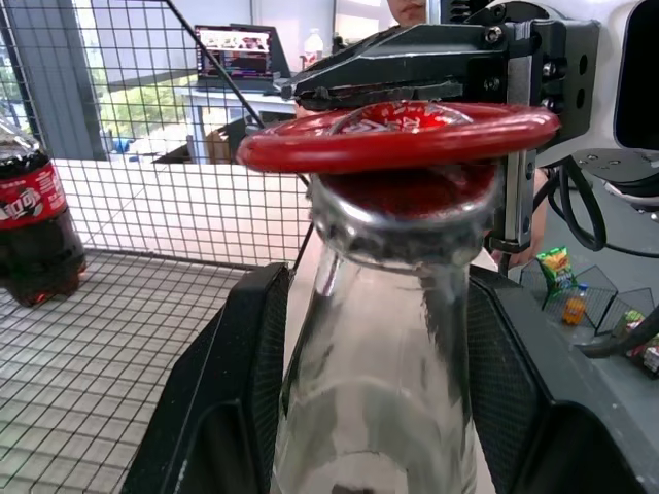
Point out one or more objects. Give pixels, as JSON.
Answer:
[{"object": "metal cap", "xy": [396, 211]}]

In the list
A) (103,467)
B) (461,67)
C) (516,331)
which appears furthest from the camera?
(103,467)

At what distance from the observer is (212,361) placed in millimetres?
65

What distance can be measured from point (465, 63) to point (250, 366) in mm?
94

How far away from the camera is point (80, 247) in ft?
1.056

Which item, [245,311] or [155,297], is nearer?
[245,311]

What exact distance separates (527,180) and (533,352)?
0.080 m

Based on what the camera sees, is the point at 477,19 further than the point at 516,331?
Yes

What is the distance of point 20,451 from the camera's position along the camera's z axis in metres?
0.202

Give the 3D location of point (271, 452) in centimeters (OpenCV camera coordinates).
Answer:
(-1.1, 3.8, 7.5)

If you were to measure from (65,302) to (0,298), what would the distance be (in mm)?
48

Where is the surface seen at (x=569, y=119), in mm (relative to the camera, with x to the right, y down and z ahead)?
(74, -41, 126)

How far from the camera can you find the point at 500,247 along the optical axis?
131mm

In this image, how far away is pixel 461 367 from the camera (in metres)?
0.078

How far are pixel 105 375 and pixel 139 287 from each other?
96 mm

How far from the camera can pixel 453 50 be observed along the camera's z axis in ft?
0.339

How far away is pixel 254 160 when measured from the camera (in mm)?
62

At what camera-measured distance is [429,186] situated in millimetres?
67
